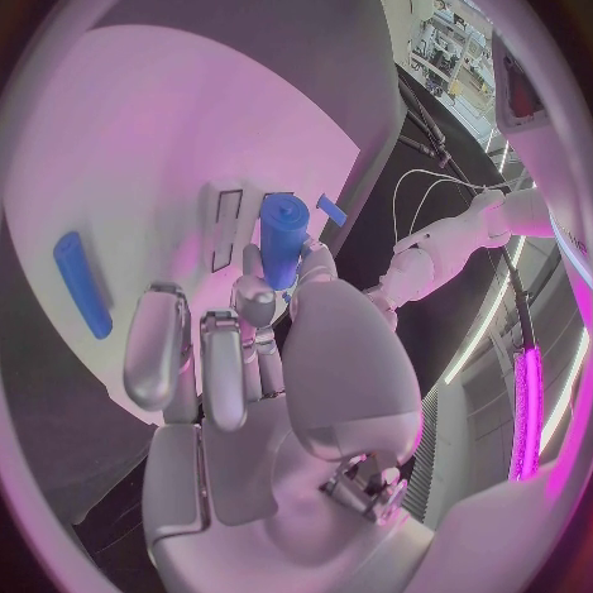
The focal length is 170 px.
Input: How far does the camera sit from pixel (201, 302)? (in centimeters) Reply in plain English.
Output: The camera sees pixel (201, 302) at a depth of 14.5 centimeters.
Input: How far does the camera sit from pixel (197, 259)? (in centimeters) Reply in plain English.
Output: The camera sees pixel (197, 259) at a depth of 11.2 centimeters.
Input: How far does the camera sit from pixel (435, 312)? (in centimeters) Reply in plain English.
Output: The camera sees pixel (435, 312) at a depth of 77.4 centimeters.
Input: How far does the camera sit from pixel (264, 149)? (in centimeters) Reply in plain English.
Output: The camera sees pixel (264, 149) at a depth of 10.4 centimeters.
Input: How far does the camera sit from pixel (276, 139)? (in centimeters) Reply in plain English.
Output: The camera sees pixel (276, 139) at a depth of 10.6 centimeters.
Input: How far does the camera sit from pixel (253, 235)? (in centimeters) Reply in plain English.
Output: The camera sees pixel (253, 235) at a depth of 13.7 centimeters.
